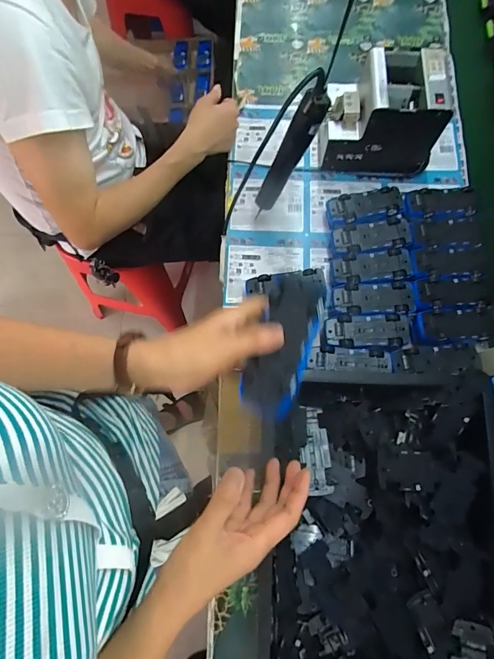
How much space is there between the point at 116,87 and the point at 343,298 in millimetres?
993

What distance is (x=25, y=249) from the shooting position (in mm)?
1470

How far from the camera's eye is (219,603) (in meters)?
0.530

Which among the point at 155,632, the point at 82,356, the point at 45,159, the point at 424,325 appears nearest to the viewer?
the point at 155,632

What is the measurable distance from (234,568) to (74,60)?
636mm

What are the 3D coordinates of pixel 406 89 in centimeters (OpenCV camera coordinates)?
(26.7, -40.0, 61.7)

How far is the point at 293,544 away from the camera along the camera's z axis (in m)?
0.510

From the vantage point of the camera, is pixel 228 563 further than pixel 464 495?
No

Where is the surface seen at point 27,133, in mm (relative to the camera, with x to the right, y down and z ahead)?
(-288, -257, 483)

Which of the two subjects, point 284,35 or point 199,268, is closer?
point 284,35

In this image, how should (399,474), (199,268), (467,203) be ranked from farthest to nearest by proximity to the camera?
1. (199,268)
2. (467,203)
3. (399,474)

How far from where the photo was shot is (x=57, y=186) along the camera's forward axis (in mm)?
565

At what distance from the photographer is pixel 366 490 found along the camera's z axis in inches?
19.34

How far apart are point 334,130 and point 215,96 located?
233 millimetres

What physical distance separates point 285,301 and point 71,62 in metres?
0.447

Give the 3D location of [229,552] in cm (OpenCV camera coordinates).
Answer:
(-1.3, 17.3, 28.7)

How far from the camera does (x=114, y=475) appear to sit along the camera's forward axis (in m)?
0.326

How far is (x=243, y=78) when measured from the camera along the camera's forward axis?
0.806 metres

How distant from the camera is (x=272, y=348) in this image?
1.105ft

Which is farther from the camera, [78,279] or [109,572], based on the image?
[78,279]

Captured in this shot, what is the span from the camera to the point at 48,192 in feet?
1.871

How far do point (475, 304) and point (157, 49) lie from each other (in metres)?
1.410

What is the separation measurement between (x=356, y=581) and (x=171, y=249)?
0.720m
